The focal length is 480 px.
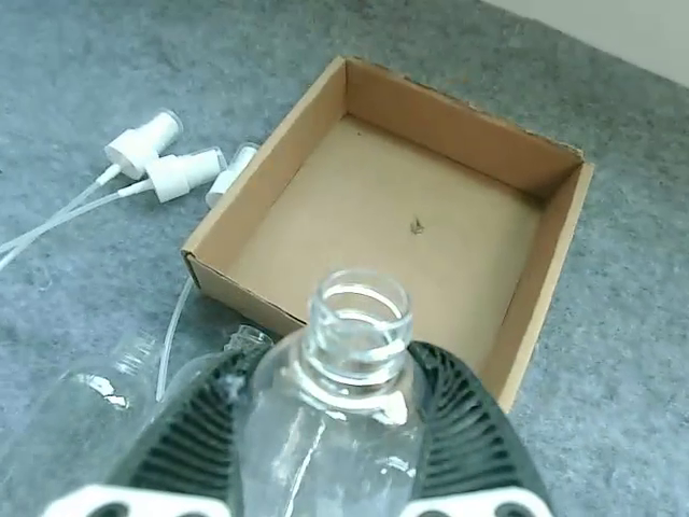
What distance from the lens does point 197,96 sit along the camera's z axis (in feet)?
1.011

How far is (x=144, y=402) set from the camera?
219mm

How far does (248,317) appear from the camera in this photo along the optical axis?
0.240 metres

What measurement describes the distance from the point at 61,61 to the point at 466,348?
30.6 centimetres

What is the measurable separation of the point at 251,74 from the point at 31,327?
0.198m

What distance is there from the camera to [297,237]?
0.264 metres

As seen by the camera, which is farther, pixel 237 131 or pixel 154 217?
pixel 237 131

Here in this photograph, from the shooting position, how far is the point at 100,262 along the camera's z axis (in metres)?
0.249

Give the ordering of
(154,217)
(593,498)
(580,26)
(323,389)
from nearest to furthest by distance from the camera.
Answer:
(323,389), (593,498), (154,217), (580,26)

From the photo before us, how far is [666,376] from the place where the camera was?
24.9 centimetres

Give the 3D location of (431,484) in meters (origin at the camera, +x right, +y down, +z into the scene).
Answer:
(0.012, 0.037, 0.080)

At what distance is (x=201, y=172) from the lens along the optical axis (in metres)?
0.265

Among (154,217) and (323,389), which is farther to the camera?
(154,217)

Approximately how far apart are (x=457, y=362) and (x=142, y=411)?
0.547 ft

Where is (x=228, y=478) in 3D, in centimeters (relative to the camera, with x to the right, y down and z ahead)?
(-2.2, 3.8, 8.4)

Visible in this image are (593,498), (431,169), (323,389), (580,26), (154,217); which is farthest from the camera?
(580,26)

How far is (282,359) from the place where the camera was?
10.7 cm

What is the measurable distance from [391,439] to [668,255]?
0.257 meters

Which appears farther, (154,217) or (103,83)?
(103,83)

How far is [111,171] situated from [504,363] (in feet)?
0.727

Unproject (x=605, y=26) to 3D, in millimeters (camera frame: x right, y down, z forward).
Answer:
(182, -170, 356)

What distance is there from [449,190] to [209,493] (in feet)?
0.782

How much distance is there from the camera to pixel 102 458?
20.6cm
